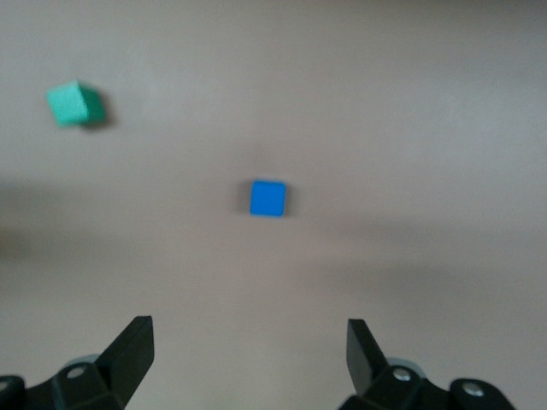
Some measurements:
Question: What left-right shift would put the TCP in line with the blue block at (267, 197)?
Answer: 0.1 inches right

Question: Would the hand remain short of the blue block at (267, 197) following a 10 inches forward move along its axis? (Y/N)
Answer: Y

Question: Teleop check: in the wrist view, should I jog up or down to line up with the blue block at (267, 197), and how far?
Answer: 1.3 inches up

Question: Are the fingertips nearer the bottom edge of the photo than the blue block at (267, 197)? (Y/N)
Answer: Y

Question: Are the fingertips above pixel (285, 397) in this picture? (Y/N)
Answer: Y

